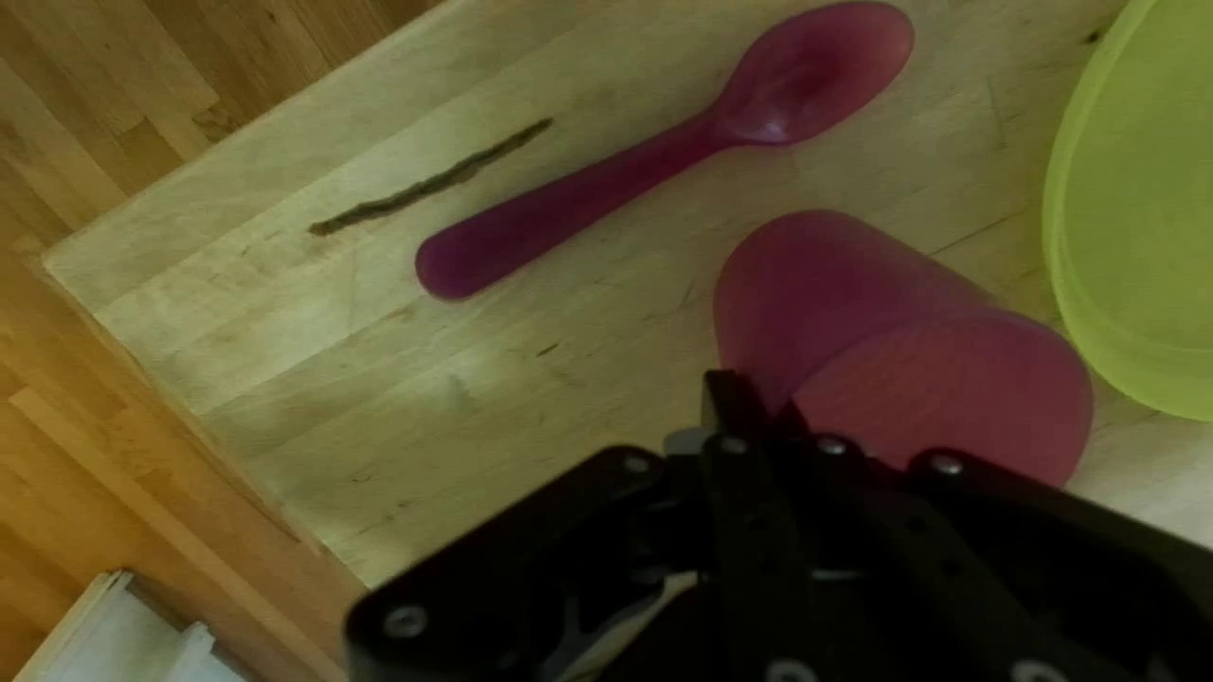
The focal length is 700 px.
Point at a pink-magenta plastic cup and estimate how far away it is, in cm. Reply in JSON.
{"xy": [865, 337], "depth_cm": 13.7}
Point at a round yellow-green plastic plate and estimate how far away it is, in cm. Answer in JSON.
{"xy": [1131, 167], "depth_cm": 22.0}
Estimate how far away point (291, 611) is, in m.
1.480
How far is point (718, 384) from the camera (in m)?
0.158
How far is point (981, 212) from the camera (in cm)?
22.5
